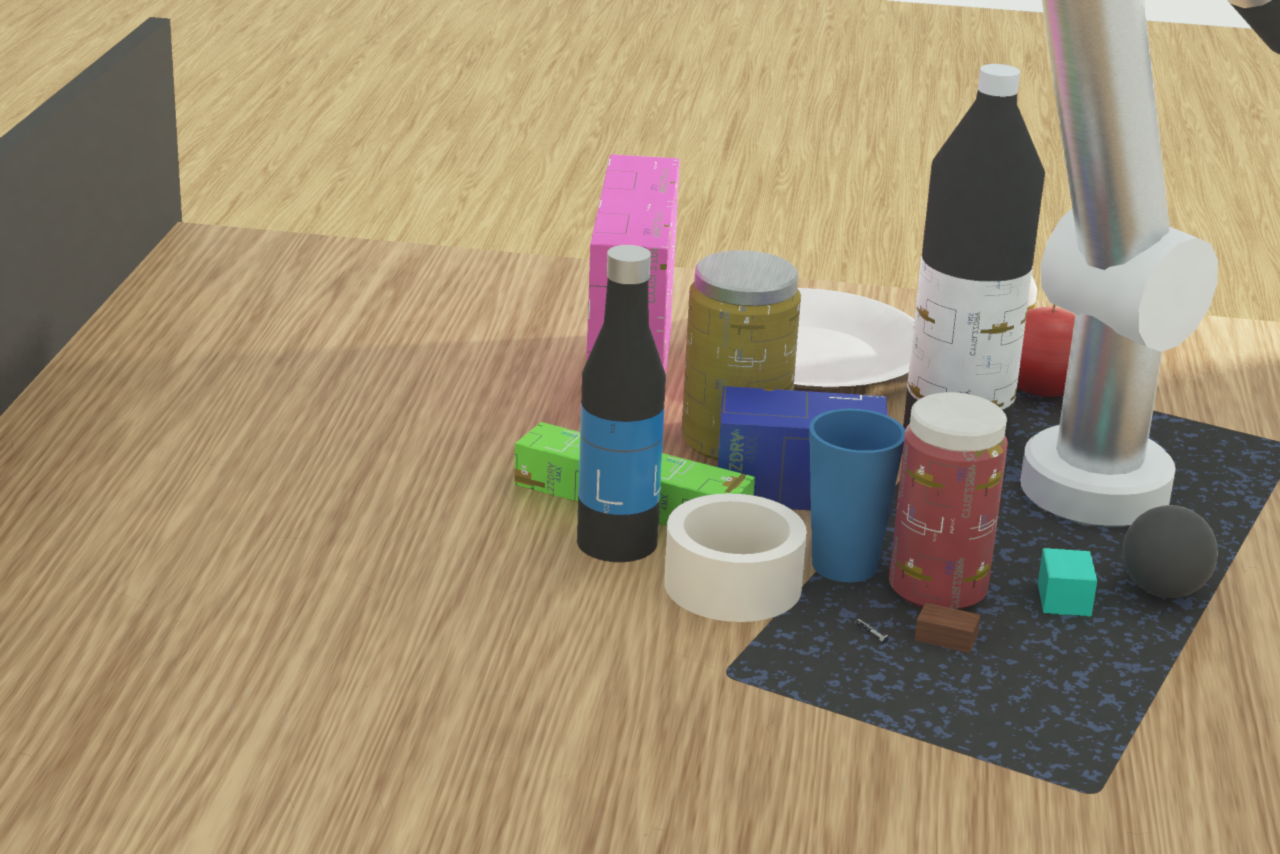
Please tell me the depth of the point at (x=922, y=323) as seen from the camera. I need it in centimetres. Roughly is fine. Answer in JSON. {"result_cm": 171}
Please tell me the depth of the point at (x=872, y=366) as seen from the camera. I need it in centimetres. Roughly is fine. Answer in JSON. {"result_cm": 187}
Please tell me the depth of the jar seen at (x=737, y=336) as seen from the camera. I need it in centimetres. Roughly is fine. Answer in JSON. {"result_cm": 165}
